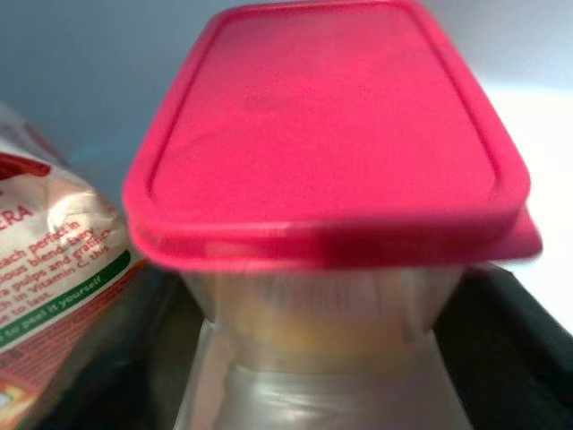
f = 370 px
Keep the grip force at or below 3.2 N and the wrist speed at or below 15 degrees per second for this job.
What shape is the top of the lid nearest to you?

It is a rectangle with rounded corners.

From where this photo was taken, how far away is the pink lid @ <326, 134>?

0.058 m

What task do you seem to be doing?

Handling a lidded plastic container

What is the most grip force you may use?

The most grip force I may use is 3.2 N.

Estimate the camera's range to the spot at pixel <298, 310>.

0.072 m

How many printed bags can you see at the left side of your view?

One bag

